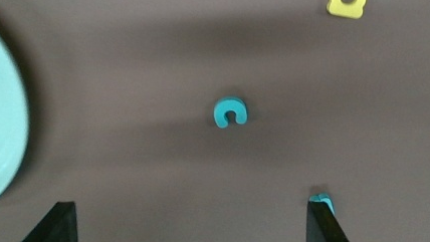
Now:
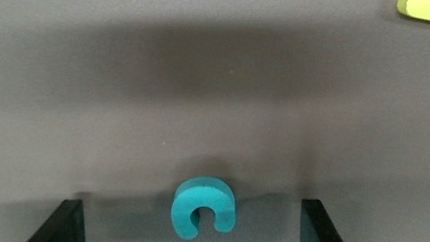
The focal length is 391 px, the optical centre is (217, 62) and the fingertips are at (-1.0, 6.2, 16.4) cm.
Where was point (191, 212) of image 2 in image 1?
[224, 113]
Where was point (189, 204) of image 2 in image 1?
[223, 109]
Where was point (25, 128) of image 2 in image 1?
[139, 72]
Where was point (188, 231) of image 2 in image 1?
[222, 123]
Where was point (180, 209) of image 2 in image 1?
[218, 112]
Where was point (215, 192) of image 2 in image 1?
[235, 103]
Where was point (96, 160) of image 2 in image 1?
[175, 88]
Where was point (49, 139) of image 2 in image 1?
[151, 77]
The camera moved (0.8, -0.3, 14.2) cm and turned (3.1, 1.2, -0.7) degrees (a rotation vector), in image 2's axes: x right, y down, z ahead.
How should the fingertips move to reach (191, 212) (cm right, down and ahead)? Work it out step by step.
Same point in image 1: (224, 113)
Lens distortion: small
Without the rotation = (224, 113) rotated by (-3.1, -1.2, 0.7) degrees = (215, 135)
Shift in y = 135 - 212 = -77 px
Pixels from centre = 135 - 62 = 73 px
Depth = (focal length * move down - pixels from centre * move ahead) / shift = (391 * (-0.3) - 73 * 14.2) / (-77) = (-117.3 - 1036.6) / (-77) = -1153.9 / (-77) = 15.0 cm
Right of the camera = (x - centre x) * depth / focal length = (191 - 217) * 15.0 / 391 = -1.0 cm
Down from the camera = (y - centre y) * depth / focal length = (212 - 62) * 15.0 / 391 = 5.8 cm
From the fingertips = (right, down, depth) - fingertips = (-1.0, 5.8, 15.0) - (-1.0, 6.2, 16.4) = (0.0, -0.4, -1.4) cm
Between the fingers? yes
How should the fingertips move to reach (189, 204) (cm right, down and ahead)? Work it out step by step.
Same point in image 1: (223, 109)
Lens distortion: small
Without the rotation = (223, 109) rotated by (-3.1, -1.2, 0.7) degrees = (214, 131)
Shift in y = 131 - 204 = -73 px
Pixels from centre = 131 - 62 = 69 px
Depth = (focal length * move down - pixels from centre * move ahead) / shift = (391 * (-0.3) - 69 * 14.2) / (-73) = (-117.3 - 979.8) / (-73) = -1097.1 / (-73) = 15.0 cm
Right of the camera = (x - centre x) * depth / focal length = (189 - 217) * 15.0 / 391 = -1.1 cm
Down from the camera = (y - centre y) * depth / focal length = (204 - 62) * 15.0 / 391 = 5.4 cm
From the fingertips = (right, down, depth) - fingertips = (-1.1, 5.4, 15.0) - (-1.0, 6.2, 16.4) = (-0.1, -0.8, -1.4) cm
Between the fingers? yes
